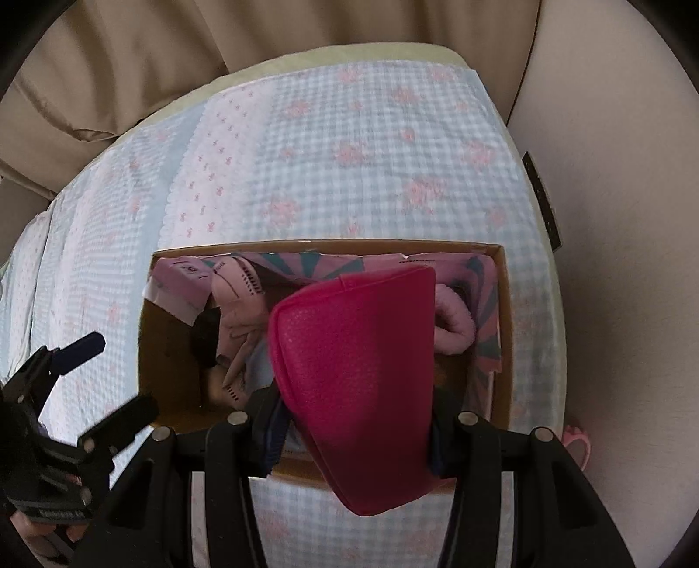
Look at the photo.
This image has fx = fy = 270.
### What's the depth of the cardboard box near (505, 332) in this frame? Reply in plain English.
Somewhere near 14.8 centimeters.

### Please compare pixel (398, 475) and the rolled pink sock near (455, 323) and say which is nearer to the camera. Reply in plain English.
That's pixel (398, 475).

### What's the camera depth reading for pixel (531, 200)? Reply in plain English.
Roughly 25.2 centimeters.

### Depth reading at the magenta zip pouch near (363, 376)? Reply in plain English.
That's 7.8 centimeters.

### From the viewpoint of this shot, is pixel (233, 149) under 20 centimeters away? Yes or no?
No.

